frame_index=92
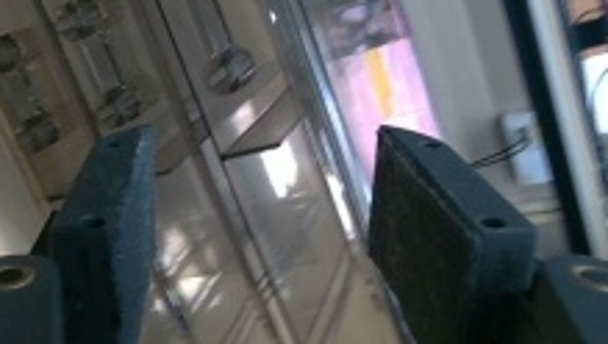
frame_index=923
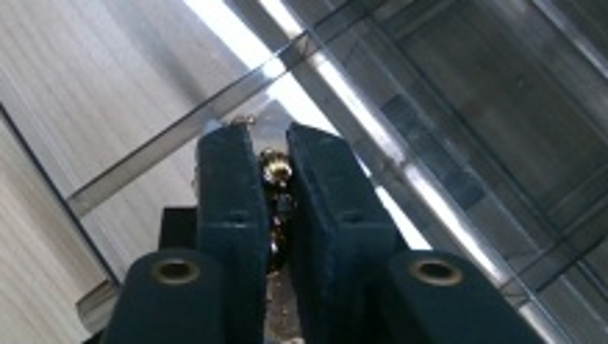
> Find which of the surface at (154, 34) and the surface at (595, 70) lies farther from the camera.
surface at (154, 34)
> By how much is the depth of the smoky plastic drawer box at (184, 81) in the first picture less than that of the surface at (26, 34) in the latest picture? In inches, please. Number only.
2.3
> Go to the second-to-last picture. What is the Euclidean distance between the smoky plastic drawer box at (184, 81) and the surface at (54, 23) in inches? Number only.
1.6
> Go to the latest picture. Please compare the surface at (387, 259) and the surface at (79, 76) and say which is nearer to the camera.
surface at (387, 259)
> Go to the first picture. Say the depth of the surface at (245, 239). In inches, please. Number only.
6.7
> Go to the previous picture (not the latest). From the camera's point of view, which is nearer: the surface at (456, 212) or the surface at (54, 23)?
surface at (456, 212)
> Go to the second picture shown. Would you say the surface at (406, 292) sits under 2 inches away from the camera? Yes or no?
No.
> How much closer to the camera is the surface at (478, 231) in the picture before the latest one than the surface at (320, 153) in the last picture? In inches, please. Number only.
1.0
